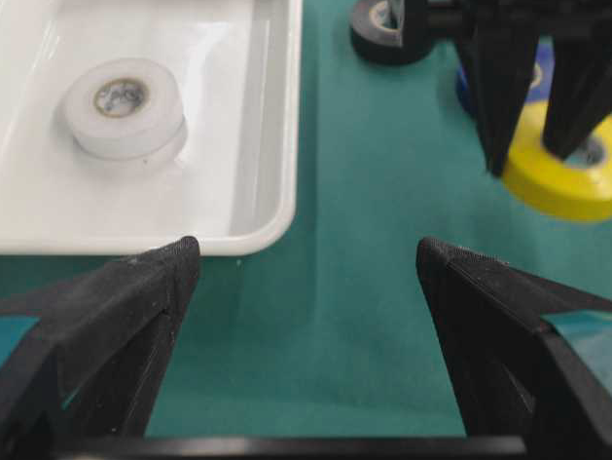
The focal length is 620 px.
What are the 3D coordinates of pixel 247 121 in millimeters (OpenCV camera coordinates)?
(-40, -75, 428)

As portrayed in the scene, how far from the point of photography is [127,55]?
1.533 ft

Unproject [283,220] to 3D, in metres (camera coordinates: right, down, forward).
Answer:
(-0.012, -0.005, 0.334)

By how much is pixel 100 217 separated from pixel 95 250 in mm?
61

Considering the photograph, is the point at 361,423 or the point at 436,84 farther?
the point at 436,84

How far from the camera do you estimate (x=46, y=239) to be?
33.2 cm

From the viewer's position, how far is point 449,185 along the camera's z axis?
0.40 m

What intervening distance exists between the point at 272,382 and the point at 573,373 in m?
0.25

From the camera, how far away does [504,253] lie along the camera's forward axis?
0.37 meters

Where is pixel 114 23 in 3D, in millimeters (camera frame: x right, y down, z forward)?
(-152, -163, 487)

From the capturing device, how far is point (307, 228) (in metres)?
0.38

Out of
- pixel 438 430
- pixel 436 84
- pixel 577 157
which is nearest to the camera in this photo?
pixel 577 157

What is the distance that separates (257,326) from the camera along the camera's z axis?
34.5 cm

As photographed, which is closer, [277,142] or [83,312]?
[83,312]

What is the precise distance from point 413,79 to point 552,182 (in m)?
0.20

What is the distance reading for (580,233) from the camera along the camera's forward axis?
37.6 centimetres

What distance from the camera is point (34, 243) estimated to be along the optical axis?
0.33 meters

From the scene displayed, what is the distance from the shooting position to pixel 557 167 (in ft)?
0.92

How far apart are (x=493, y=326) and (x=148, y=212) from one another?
1.001 ft

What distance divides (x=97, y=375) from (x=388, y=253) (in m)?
0.26

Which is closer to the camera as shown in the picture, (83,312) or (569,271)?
(83,312)

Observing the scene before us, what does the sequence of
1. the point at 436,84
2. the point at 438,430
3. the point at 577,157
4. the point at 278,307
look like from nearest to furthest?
1. the point at 577,157
2. the point at 438,430
3. the point at 278,307
4. the point at 436,84

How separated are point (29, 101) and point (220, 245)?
21.6cm
